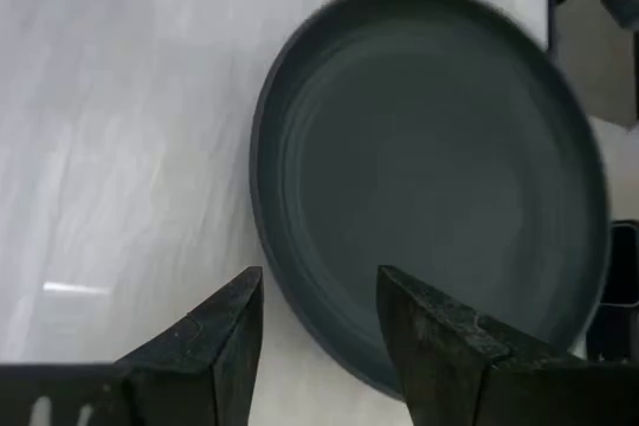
How far forward of the tool tip is the plate located at column 438, row 178, along the tool axis?
99 mm.

Is the plate located at column 438, row 178 left or right of the robot hand?
Right.

